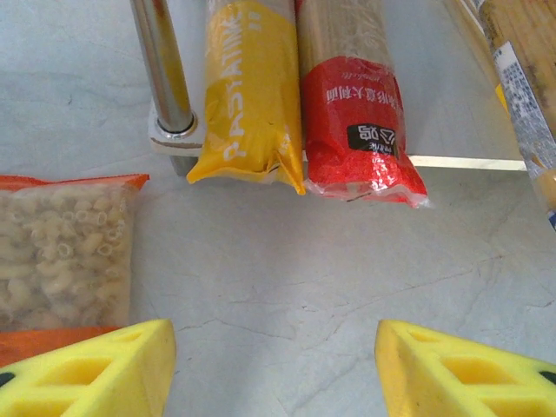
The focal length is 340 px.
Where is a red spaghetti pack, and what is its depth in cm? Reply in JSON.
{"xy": [358, 160], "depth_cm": 21.1}
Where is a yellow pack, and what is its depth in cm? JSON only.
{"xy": [252, 104], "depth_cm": 20.8}
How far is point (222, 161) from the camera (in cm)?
20.6
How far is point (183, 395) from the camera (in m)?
0.237
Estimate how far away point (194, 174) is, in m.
0.208
